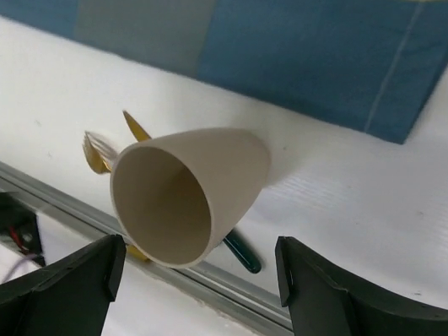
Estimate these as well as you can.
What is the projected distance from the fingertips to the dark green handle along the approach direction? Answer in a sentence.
Counting only the direction the gripper points, the dark green handle is ahead of the jaw tips by 6.5 cm.
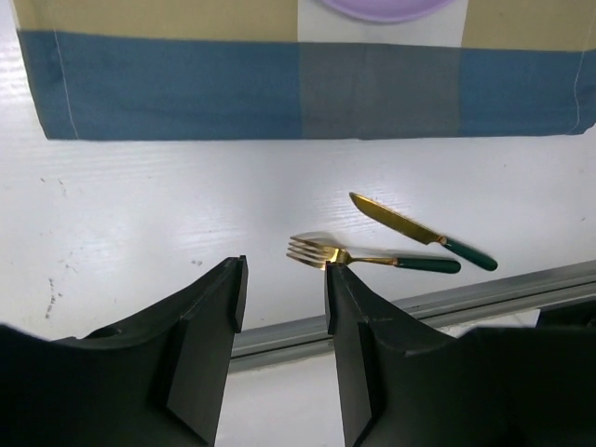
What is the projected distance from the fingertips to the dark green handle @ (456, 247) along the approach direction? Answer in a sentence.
Counting only the direction the gripper points, the dark green handle @ (456, 247) is ahead of the jaw tips by 14.5 cm.
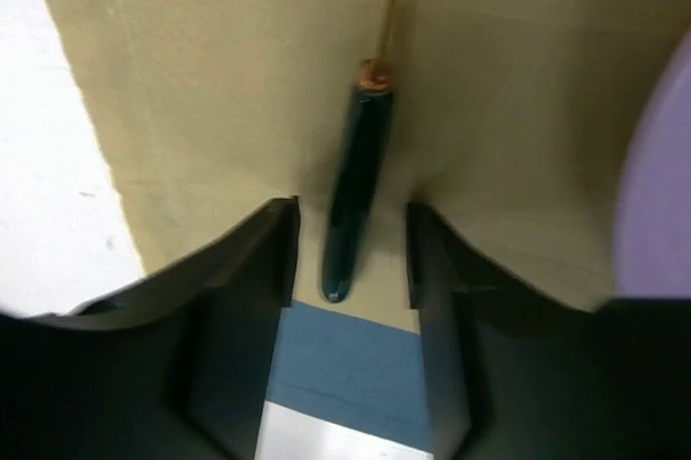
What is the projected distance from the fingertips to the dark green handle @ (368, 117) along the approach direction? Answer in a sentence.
Counting only the direction the gripper points, the dark green handle is ahead of the jaw tips by 0.6 cm.
